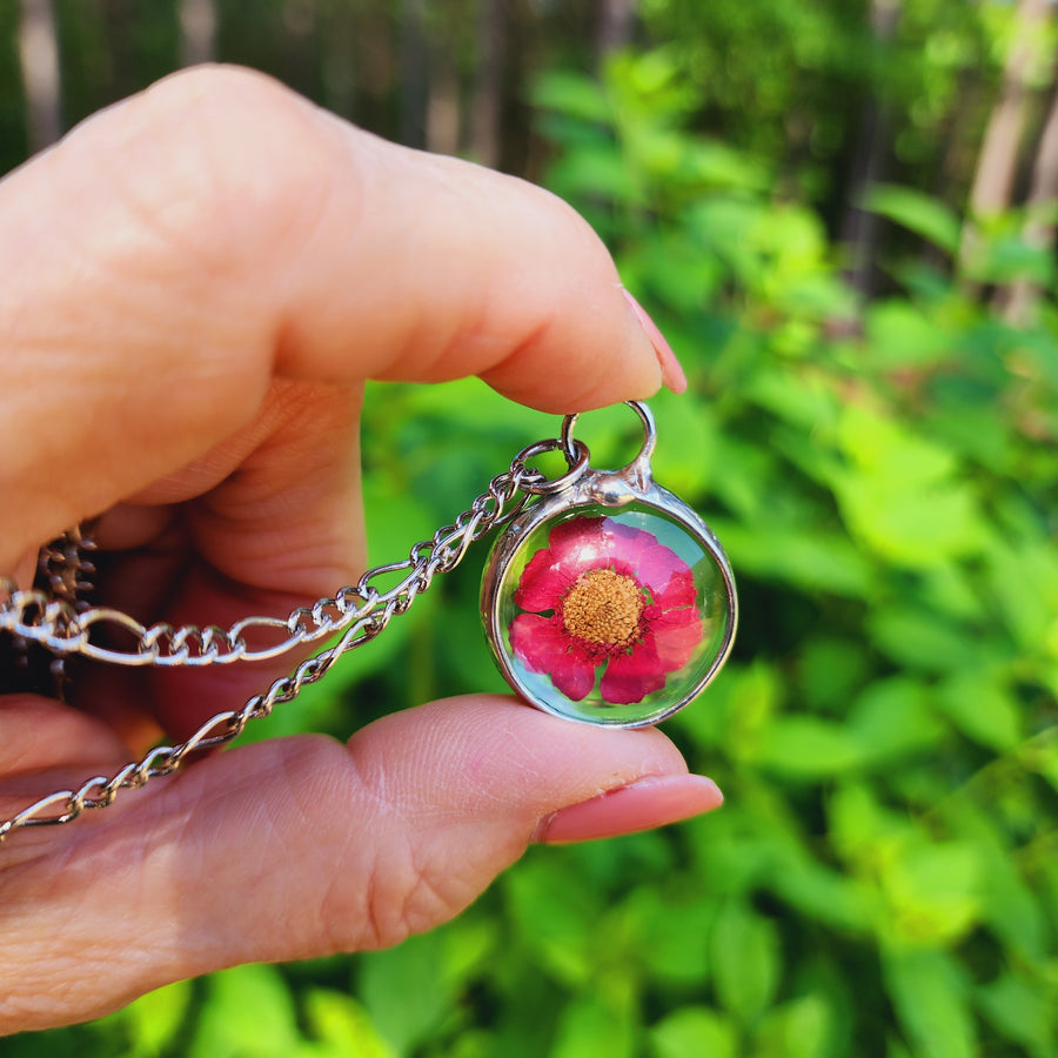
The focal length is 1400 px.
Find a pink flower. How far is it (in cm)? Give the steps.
Pixel: (604, 611)
Endpoints: (522, 578), (696, 644)
Apparent size = √((696 − 522)² + (644 − 578)²) = 186 px
True size ≈ 1.6 cm
Depth = focal length × true size / apparent size = 1400 × 1.6 / 186 = 12.0 cm
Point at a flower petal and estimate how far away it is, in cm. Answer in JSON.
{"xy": [551, 655], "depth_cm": 12.5}
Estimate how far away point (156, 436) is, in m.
0.105
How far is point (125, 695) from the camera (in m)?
0.145
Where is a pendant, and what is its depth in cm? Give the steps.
Pixel: (608, 594)
Endpoints: (575, 415), (622, 725)
Apparent size = √((622 − 575)² + (725 − 415)²) = 314 px
True size ≈ 2.8 cm
Depth = focal length × true size / apparent size = 1400 × 2.8 / 314 = 12.5 cm
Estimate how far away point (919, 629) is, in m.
0.176
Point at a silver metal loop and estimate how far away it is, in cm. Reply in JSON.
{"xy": [647, 436], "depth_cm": 12.6}
